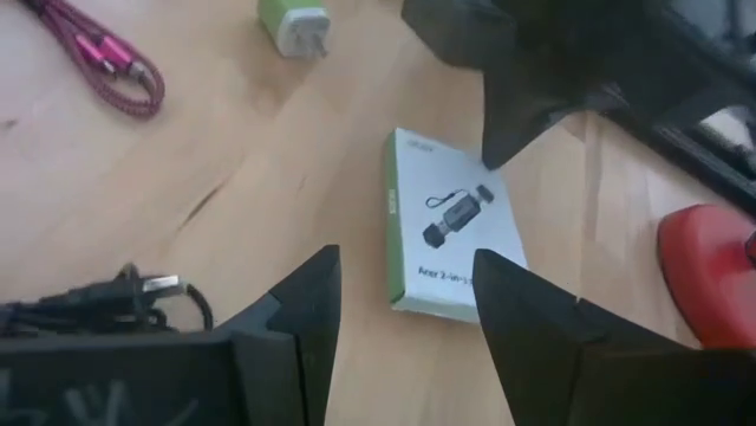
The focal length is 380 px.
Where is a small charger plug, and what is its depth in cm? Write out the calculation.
Location: (295, 19)
Endpoints: (266, 28), (327, 28)
Apparent span = 327 − 266 = 61 px
True span ≈ 3.9 cm
Depth = focal length × true span ÷ apparent span = 380 × 3.9 ÷ 61 = 24.3 cm
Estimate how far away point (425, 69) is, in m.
0.313
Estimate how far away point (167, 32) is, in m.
0.228
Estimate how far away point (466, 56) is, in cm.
17.3
